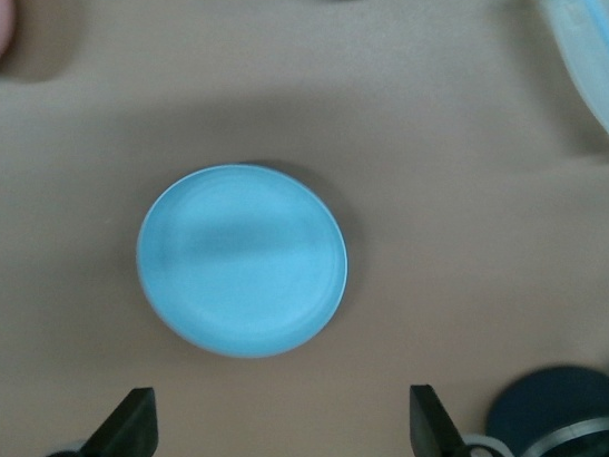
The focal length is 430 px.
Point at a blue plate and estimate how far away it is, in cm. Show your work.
Location: (242, 258)
Edge pixels: (137, 260), (346, 260)
Apparent span = 346 - 137 = 209 px
Physical span: about 20.5 cm
Distance from the camera = focal length * physical span / apparent span = 430 * 20.5 / 209 = 42.2 cm
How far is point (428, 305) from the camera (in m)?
0.443
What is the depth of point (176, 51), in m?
0.363
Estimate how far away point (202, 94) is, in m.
0.375
